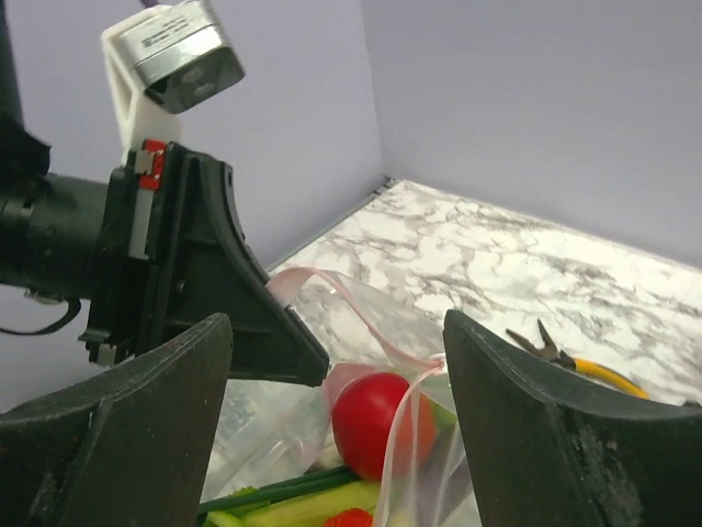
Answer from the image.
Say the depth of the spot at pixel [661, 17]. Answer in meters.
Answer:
Approximately 0.468 meters.
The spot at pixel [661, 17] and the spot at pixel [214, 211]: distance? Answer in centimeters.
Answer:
Looks like 54.7 centimeters.
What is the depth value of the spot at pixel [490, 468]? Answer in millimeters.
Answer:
Approximately 100 millimeters.
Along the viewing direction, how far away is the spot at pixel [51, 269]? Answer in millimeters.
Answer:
Roughly 180 millimeters.
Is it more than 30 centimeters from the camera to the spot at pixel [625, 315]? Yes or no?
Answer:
Yes.
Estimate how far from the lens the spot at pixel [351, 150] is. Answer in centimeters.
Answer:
It's about 84.2 centimeters away.
